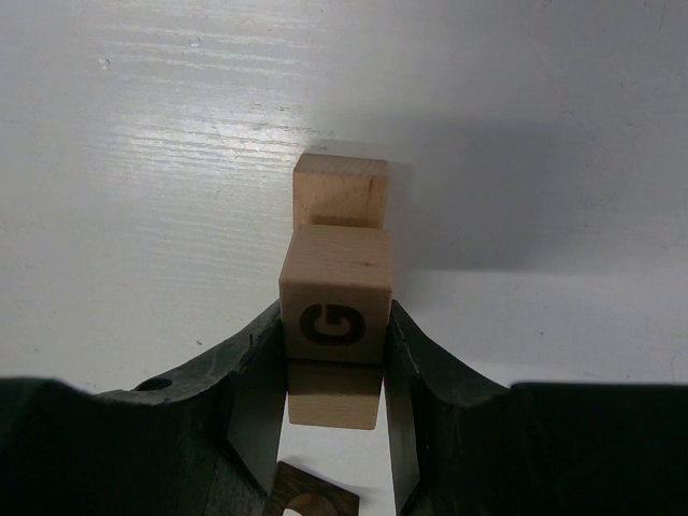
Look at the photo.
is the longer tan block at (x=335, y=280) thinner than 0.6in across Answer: No
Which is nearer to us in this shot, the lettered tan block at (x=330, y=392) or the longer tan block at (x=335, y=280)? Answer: longer tan block
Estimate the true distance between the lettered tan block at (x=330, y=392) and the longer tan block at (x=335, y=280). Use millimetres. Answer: 43
